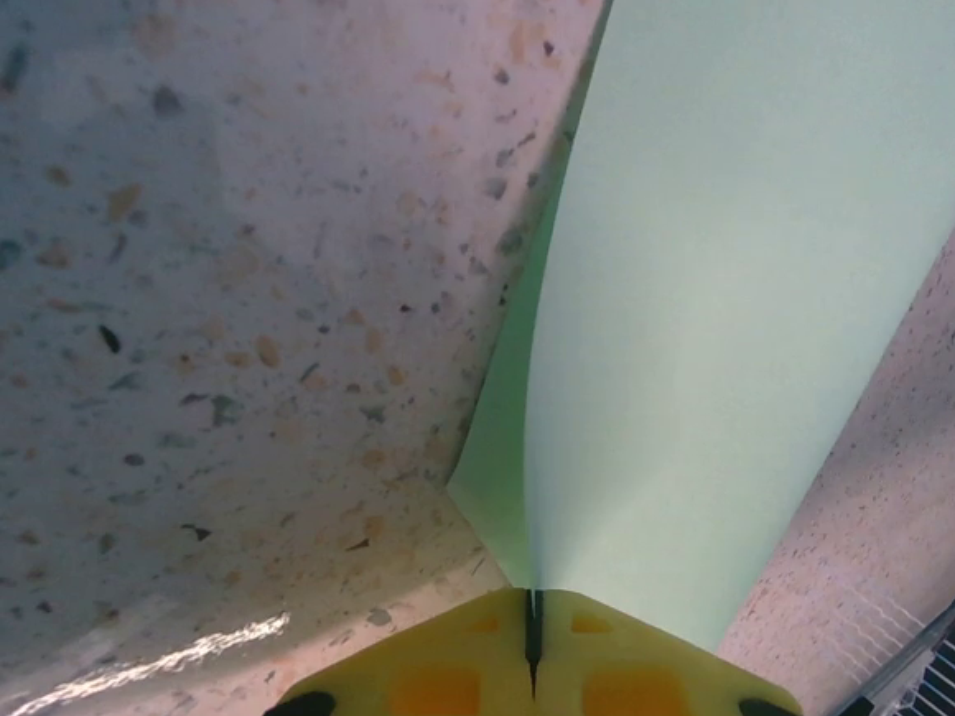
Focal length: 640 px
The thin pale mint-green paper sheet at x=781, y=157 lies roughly 8.0 cm from the fingertips.
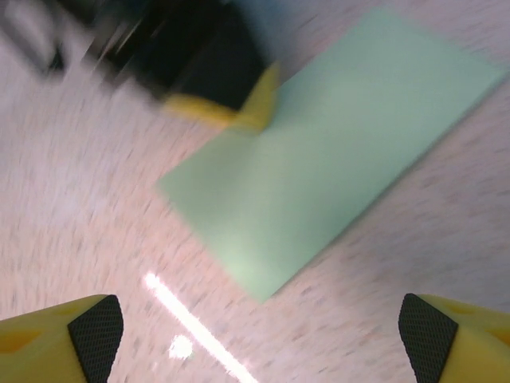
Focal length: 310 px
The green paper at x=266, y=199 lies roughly 11.7 cm from the fingertips.
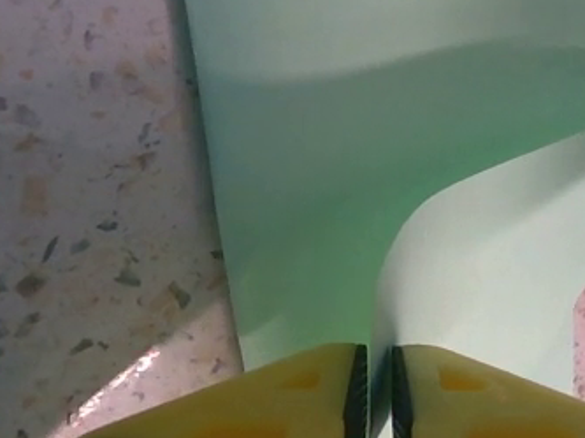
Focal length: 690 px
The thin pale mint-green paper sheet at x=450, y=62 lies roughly 5.7 cm from the fingertips.
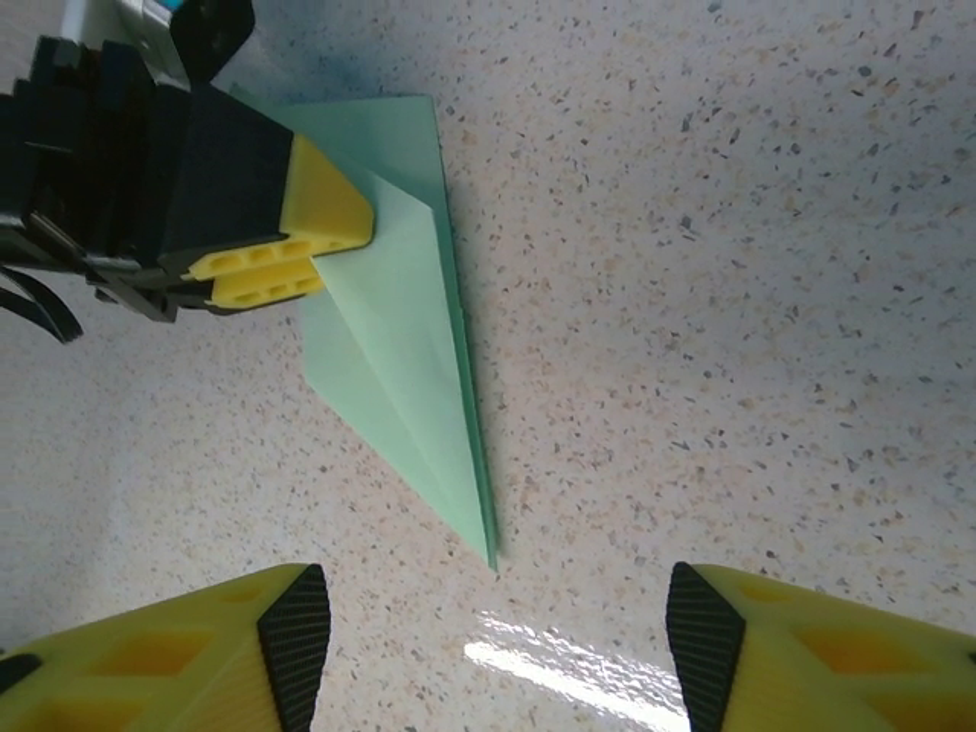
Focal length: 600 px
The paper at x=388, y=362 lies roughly 14.8 cm from the fingertips.
